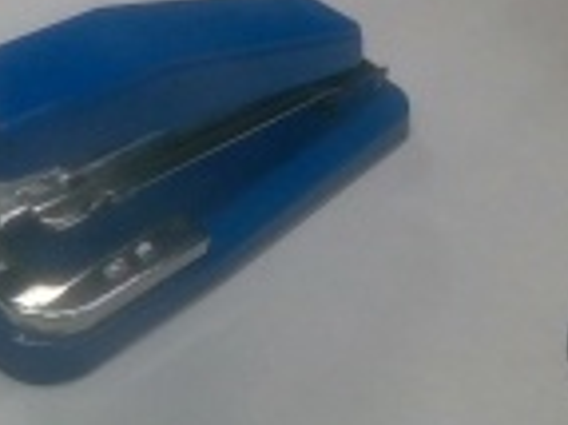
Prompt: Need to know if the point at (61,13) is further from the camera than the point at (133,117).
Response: Yes

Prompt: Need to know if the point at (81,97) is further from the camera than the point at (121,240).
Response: No

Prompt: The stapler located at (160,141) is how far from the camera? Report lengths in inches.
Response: Roughly 7.5in

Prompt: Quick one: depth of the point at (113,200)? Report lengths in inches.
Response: Roughly 7.1in

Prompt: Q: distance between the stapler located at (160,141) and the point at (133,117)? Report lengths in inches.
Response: Roughly 0.9in

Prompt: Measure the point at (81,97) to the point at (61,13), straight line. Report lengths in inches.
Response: Roughly 4.7in

